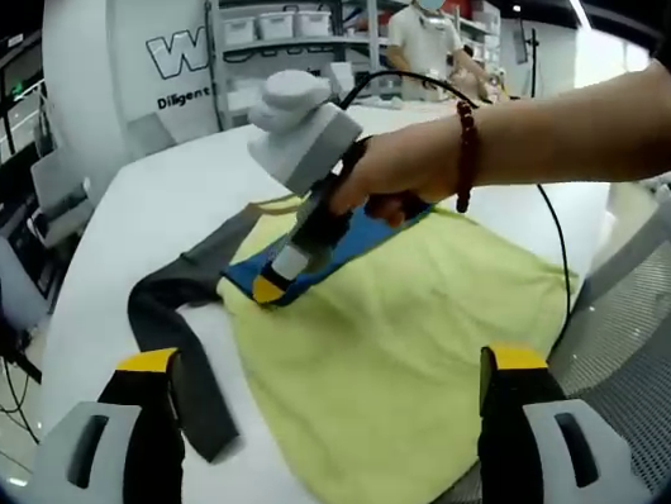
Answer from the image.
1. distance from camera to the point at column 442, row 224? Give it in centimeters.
It's about 36.0 cm away.
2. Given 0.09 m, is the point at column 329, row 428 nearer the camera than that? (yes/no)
No.
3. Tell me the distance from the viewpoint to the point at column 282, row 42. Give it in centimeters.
164.4 cm, roughly.
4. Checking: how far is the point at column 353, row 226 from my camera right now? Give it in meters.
The depth is 0.366 m.
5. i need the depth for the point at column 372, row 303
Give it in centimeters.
Looks like 26.2 cm.
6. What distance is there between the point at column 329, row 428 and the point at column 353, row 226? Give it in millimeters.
About 260 mm apart.
